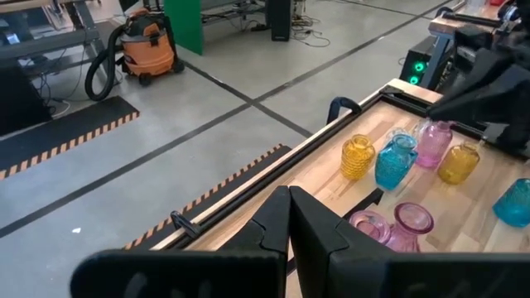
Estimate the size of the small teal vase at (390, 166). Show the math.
True span ≈ 13.2 cm
Edges: (378, 184), (412, 136)
Apparent span = √((412 - 378)² + (184 - 136)²) = 59 px
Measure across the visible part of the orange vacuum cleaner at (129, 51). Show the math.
True span ≈ 84.8 cm
Edges: (90, 65), (173, 37)
Apparent span = √((173 - 90)² + (65 - 37)²) = 88 px
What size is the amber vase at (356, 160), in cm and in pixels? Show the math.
True span ≈ 10.5 cm
Edges: (355, 178), (360, 135)
Apparent span = √((360 - 355)² + (178 - 135)²) = 43 px
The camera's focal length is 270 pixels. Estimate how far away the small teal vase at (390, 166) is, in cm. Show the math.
Depth = focal length · true span / apparent span = 270 · 13.2 / 59 = 60.4 cm
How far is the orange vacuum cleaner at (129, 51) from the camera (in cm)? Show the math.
Depth = focal length · true span / apparent span = 270 · 84.8 / 88 = 260.2 cm
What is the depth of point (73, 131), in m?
2.204
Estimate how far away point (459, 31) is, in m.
0.297
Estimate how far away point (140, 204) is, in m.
1.651
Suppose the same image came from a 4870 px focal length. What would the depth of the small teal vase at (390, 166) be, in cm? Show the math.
Depth = focal length · true span / apparent span = 4870 · 13.2 / 59 = 1089.6 cm
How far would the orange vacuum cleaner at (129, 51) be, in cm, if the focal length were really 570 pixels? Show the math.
Depth = focal length · true span / apparent span = 570 · 84.8 / 88 = 549.3 cm
